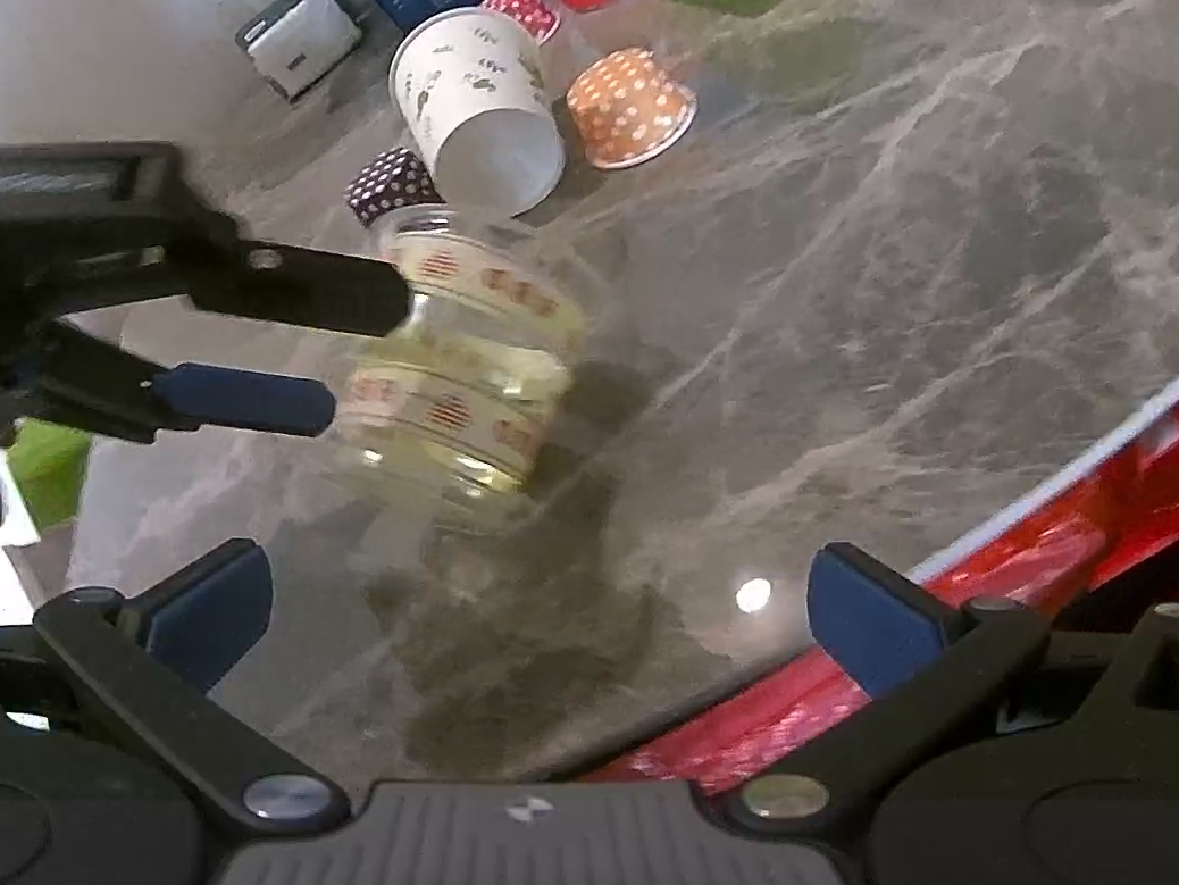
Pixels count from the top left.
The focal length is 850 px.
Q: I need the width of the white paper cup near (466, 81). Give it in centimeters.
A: 5.7 cm
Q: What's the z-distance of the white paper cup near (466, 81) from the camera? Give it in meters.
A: 0.323 m
